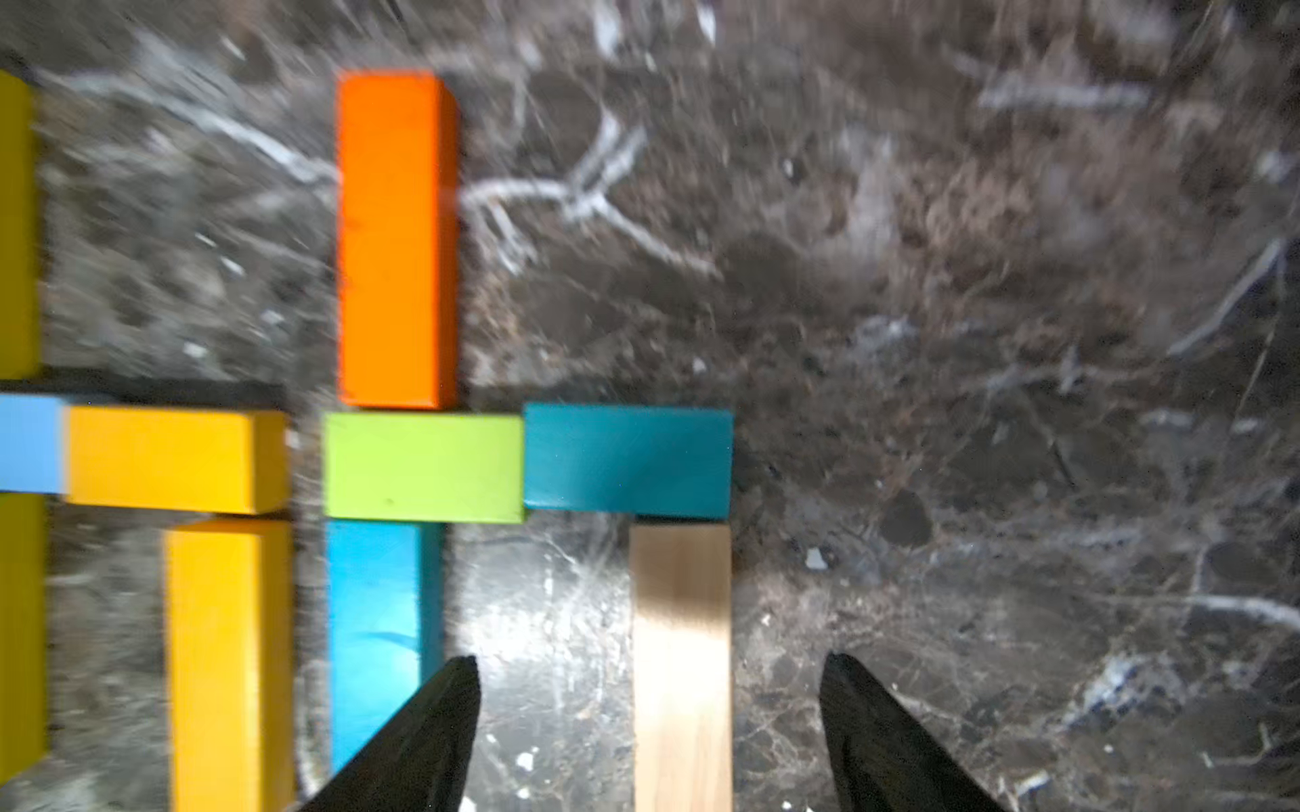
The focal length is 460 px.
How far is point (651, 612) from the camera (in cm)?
13.6
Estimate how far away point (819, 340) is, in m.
0.14
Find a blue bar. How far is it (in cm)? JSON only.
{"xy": [380, 634], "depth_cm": 13.9}
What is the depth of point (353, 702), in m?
0.14
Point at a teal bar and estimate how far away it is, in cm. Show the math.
Pixel: (625, 458)
Edge pixels: (524, 455), (731, 465)
Apparent span = sqrt((731 - 524)^2 + (465 - 455)^2) = 207 px
Real span: about 6.0 cm
Distance = focal length * real span / apparent span = 460 * 6.0 / 207 = 13.3 cm
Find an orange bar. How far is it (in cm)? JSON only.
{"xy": [397, 239], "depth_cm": 13.2}
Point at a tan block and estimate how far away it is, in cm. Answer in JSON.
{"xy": [678, 634], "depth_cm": 13.6}
